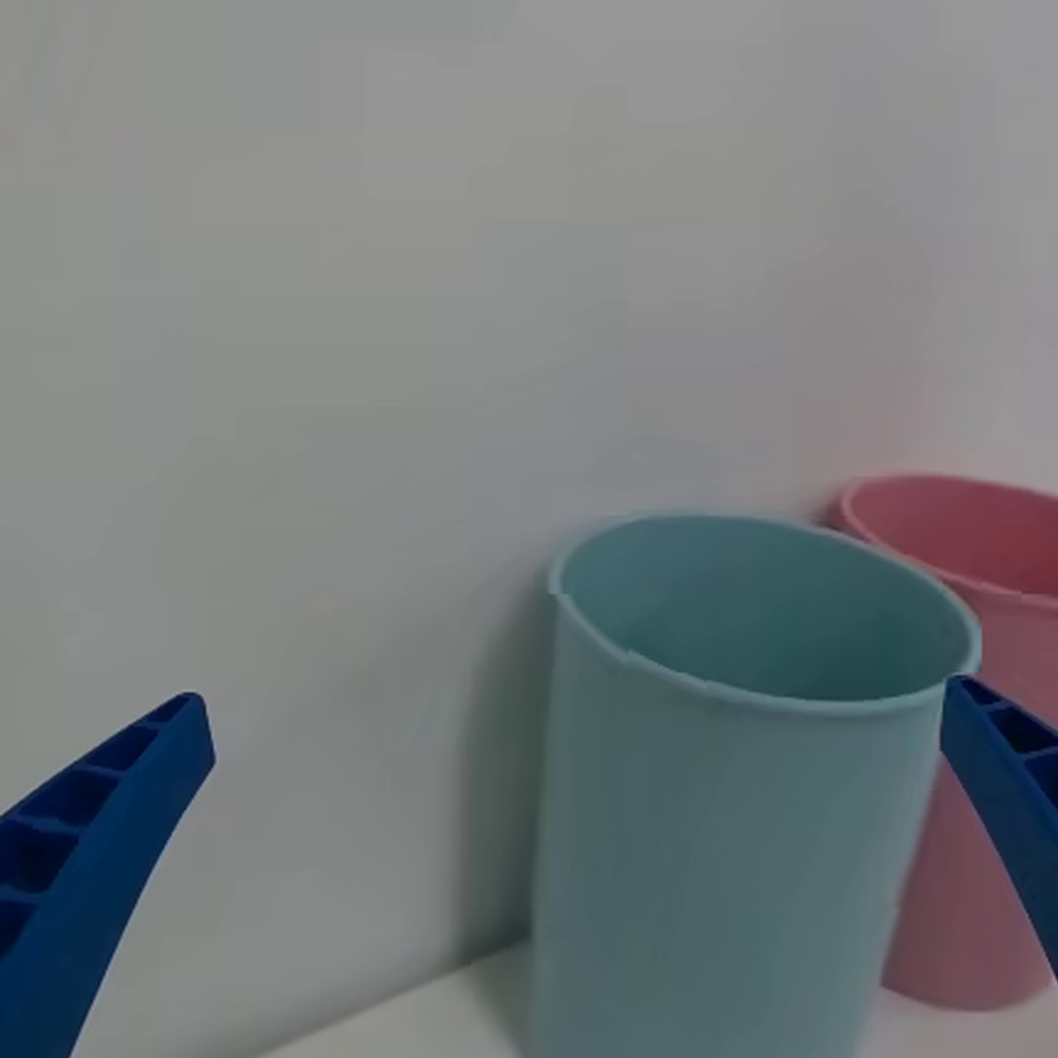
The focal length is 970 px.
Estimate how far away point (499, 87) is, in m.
0.357
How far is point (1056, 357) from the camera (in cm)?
60.1
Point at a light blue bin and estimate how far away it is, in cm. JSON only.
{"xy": [737, 776], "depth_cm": 31.5}
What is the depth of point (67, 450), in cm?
31.1
